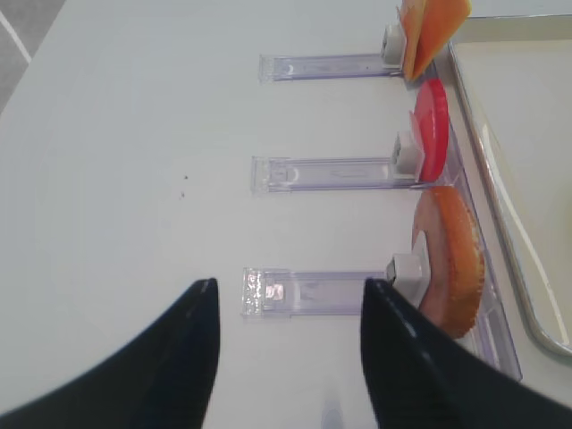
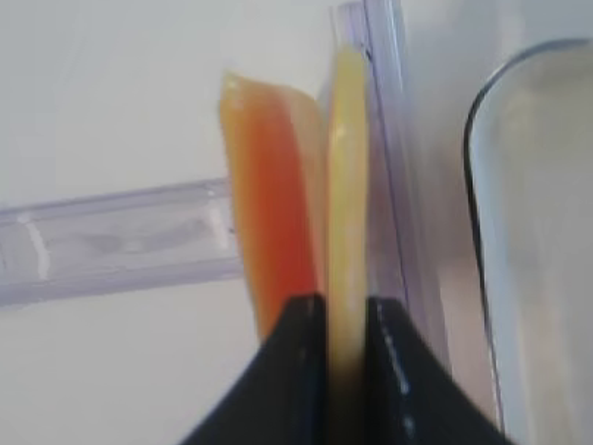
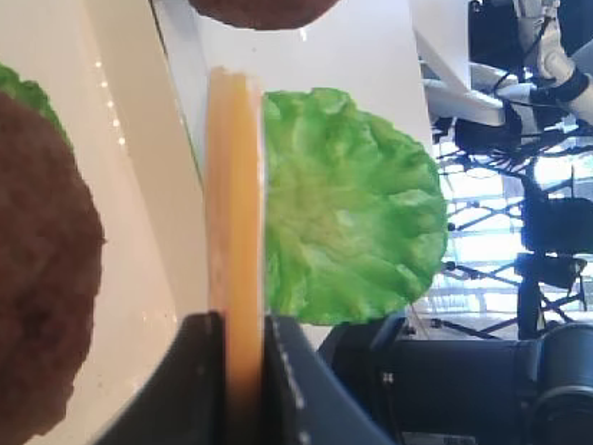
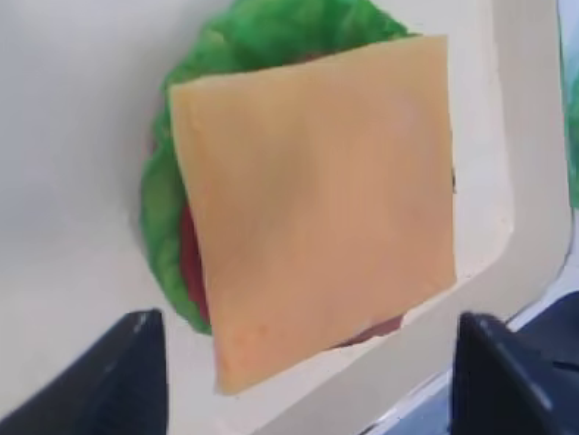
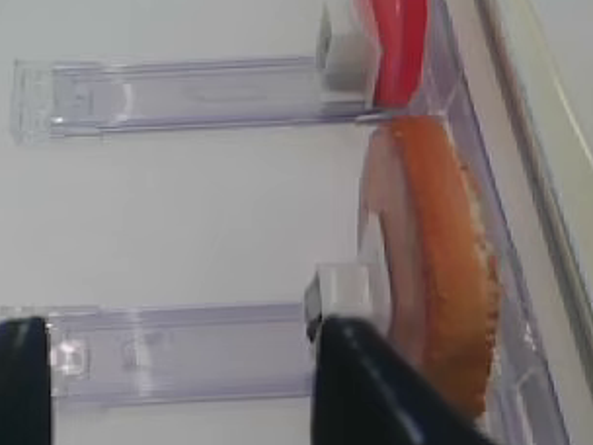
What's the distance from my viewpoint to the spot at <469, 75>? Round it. 0.41m
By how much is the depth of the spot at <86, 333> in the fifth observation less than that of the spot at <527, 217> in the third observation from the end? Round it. 3.34m
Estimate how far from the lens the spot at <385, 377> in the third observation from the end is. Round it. 0.50m
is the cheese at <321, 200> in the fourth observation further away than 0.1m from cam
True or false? true
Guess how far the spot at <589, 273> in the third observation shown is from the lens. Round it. 4.19m
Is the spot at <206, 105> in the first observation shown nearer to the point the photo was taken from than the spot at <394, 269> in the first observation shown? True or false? false
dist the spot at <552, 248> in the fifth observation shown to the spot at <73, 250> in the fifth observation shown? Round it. 0.18m
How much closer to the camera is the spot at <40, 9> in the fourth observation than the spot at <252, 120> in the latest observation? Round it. 0.20m
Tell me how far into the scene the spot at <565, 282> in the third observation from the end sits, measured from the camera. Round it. 3.64m
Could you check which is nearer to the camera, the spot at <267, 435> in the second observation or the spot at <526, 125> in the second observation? the spot at <267, 435> in the second observation
